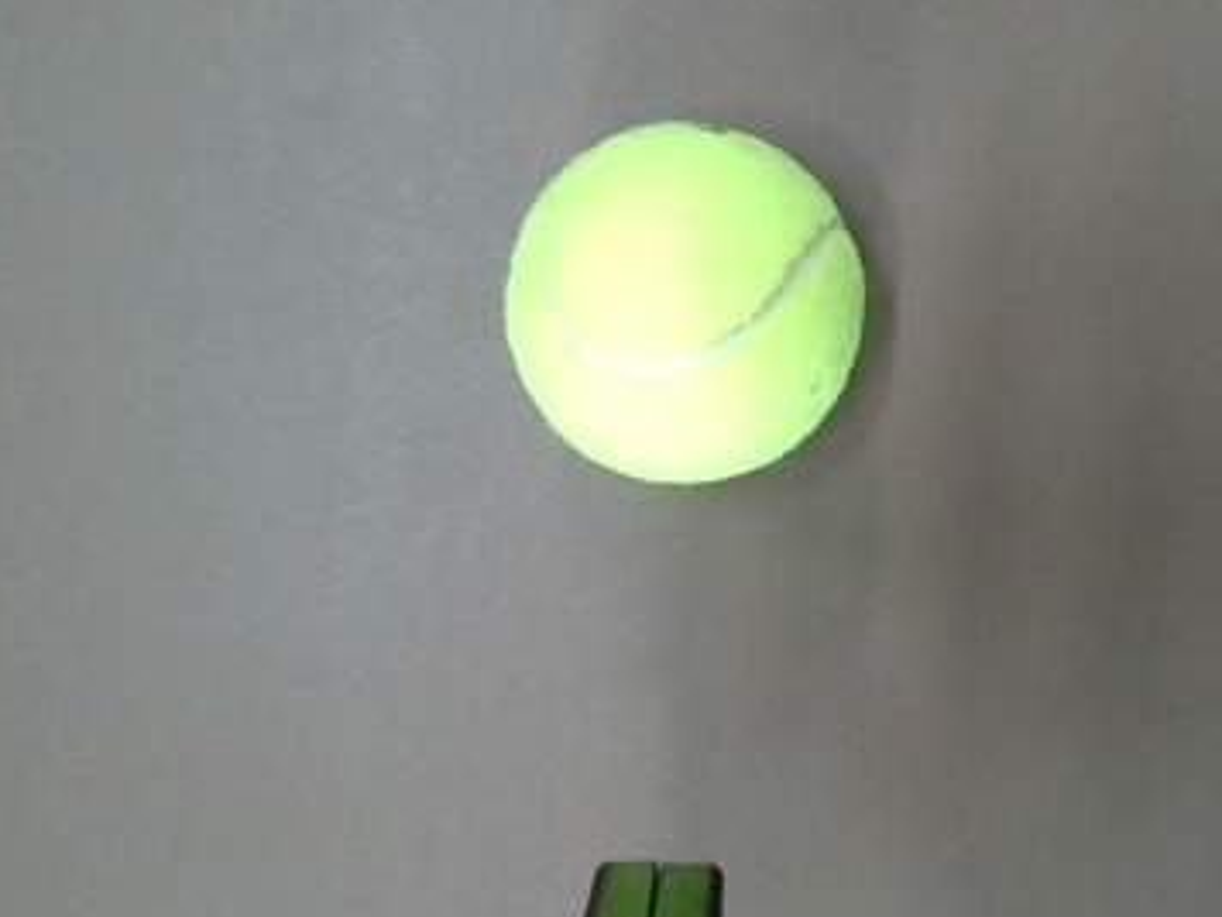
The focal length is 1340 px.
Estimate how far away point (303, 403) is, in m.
0.28
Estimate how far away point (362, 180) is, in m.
0.28
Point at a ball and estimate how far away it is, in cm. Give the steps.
Position in the image: (688, 307)
Edge pixels: (655, 483), (714, 127)
Apparent size = √((714 - 655)² + (483 - 127)²) = 361 px
Physical size ≈ 6.3 cm
Depth = focal length · physical size / apparent size = 1340 · 6.3 / 361 = 23.4 cm
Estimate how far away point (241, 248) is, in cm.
27.9
